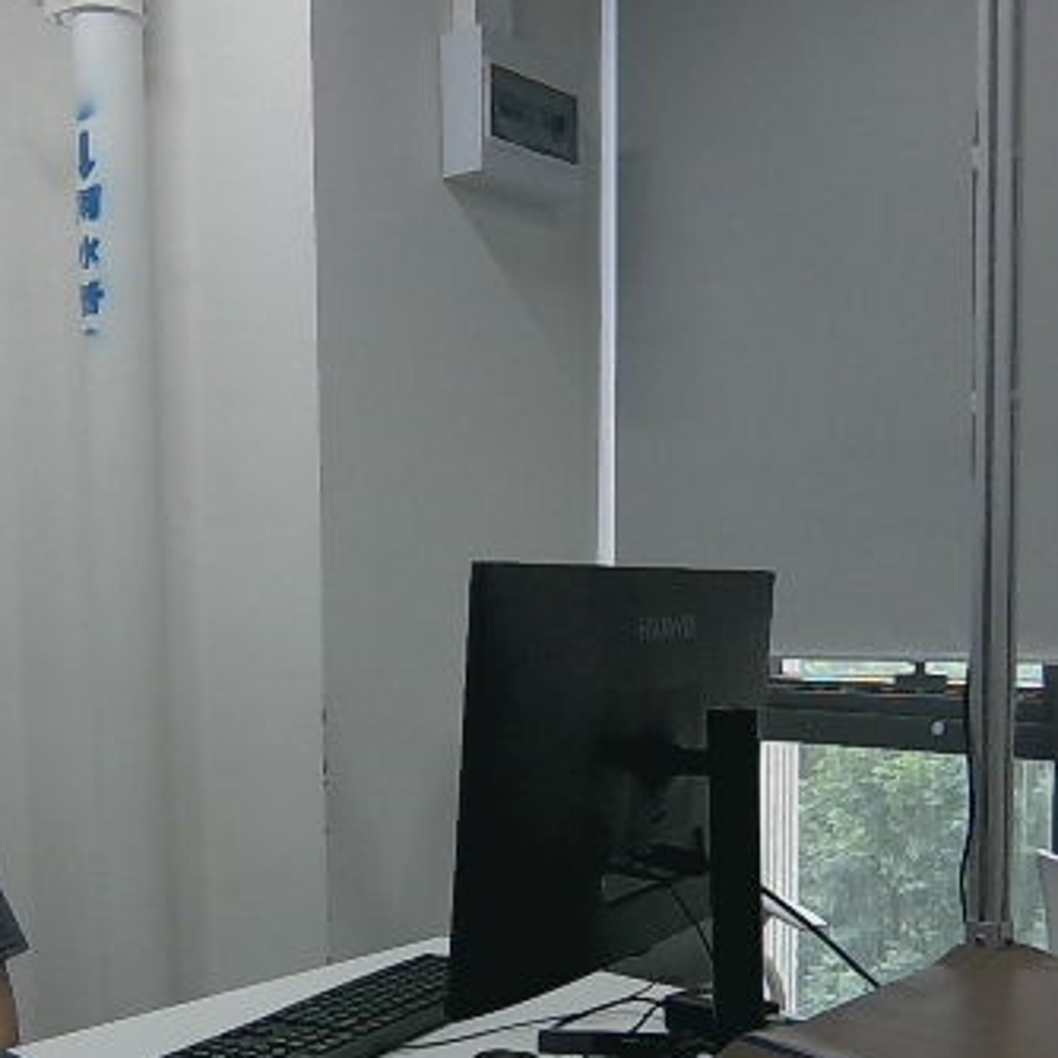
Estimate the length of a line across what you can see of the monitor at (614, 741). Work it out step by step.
Physical size: about 31.2 cm
Edge pixels: (606, 963), (621, 567)
Size in the image = sqrt((621 - 606)^2 + (963 - 567)^2) = 396 px
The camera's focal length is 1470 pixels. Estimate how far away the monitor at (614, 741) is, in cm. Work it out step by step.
Depth = focal length * physical size / size in the image = 1470 * 31.2 / 396 = 115.8 cm
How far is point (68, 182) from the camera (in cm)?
256.7
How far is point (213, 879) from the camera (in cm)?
253.6
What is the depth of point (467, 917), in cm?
100.1
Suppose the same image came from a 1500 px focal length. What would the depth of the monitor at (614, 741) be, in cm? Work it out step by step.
Depth = focal length * physical size / size in the image = 1500 * 31.2 / 396 = 118.2 cm
